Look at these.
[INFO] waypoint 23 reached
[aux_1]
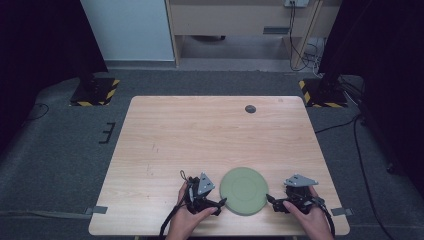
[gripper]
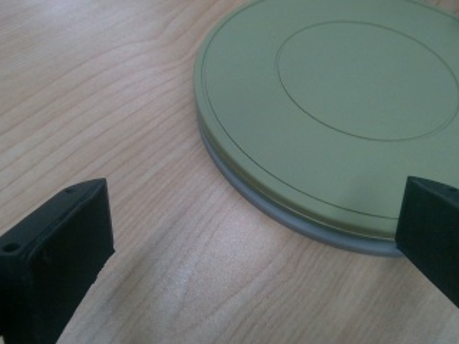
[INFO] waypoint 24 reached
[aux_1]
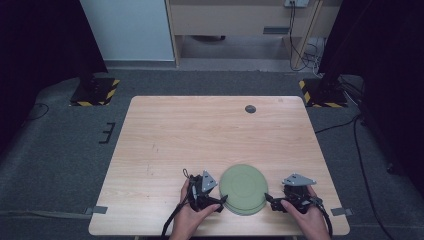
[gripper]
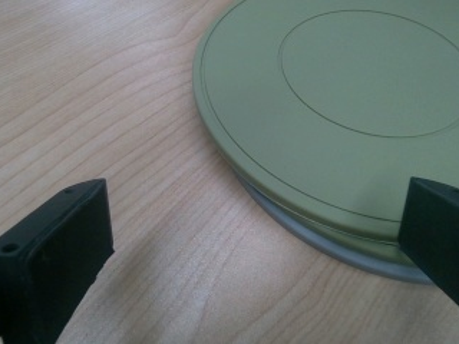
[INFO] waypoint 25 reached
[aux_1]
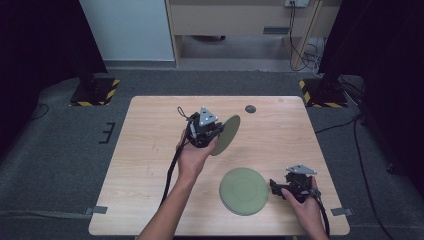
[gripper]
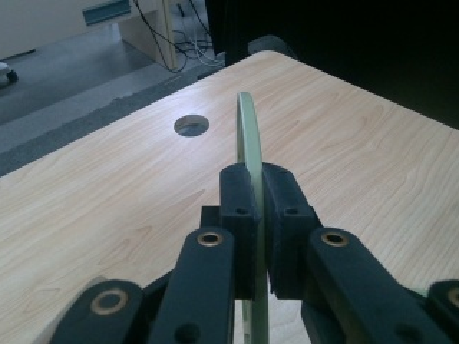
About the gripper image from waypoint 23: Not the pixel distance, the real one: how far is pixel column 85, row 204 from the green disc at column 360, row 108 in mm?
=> about 116 mm
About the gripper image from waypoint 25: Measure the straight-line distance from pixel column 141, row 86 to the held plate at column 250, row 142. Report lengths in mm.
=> about 1578 mm
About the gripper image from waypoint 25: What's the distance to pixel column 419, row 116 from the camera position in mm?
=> about 437 mm
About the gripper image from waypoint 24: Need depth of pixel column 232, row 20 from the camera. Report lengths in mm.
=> about 153 mm
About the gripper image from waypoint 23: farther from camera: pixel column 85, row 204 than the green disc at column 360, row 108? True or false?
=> false
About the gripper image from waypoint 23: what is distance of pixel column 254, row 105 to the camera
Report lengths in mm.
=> about 136 mm
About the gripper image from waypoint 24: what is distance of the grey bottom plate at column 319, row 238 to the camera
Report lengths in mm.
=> about 110 mm
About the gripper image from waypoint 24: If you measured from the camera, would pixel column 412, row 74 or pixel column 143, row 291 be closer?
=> pixel column 143, row 291
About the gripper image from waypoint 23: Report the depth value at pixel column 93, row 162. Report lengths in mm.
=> about 135 mm
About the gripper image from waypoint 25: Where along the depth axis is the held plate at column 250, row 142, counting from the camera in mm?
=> about 120 mm
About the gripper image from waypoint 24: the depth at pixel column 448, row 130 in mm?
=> about 112 mm
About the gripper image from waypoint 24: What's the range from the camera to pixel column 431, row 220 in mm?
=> about 79 mm
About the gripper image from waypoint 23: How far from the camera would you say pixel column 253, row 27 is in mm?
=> about 164 mm
